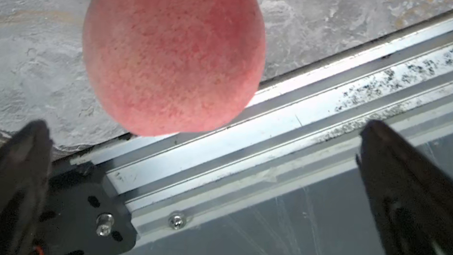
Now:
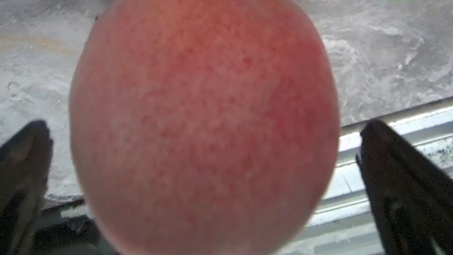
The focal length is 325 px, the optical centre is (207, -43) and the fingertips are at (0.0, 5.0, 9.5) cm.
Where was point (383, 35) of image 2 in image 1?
out of view
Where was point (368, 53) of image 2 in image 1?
[302, 10]
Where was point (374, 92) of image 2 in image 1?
[310, 40]
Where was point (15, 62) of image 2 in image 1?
[33, 31]
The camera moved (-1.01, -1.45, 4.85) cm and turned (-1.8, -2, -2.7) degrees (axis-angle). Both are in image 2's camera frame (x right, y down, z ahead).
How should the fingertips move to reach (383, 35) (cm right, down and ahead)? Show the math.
In image 1: out of view, so can't triangulate
Estimated depth: about 14.4 cm
Right of the camera: about 7.8 cm
Down from the camera: about 3.2 cm
From the fingertips = (right, down, depth) - fingertips = (7.8, 3.2, 14.4) - (0.0, 5.0, 9.5) = (7.8, -1.8, 4.9) cm
Is that point where the fingertips would close? no
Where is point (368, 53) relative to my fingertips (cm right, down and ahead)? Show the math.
In image 1: (302, 10)
Lens distortion: small
Corrected for the turn = (302, 10) rotated by (1.8, 2, 2.7) degrees = (312, 5)
Disparity in x = 312 - 368 = -56 px
Pixels from centre = 312 - 207 = 105 px
Depth = (focal length * move right - pixels from centre * move ahead) / disparity = (325 * (-1.01) - 105 * 4.85) / (-56) = (-328.25 - 509.25) / (-56) = -837.5 / (-56) = 15.0 cm
Right of the camera: about 7.4 cm
Down from the camera: about 4.2 cm
From the fingertips = (right, down, depth) - fingertips = (7.4, 4.2, 15.0) - (0.0, 5.0, 9.5) = (7.4, -0.8, 5.5) cm
Is that point where the fingertips would close? no
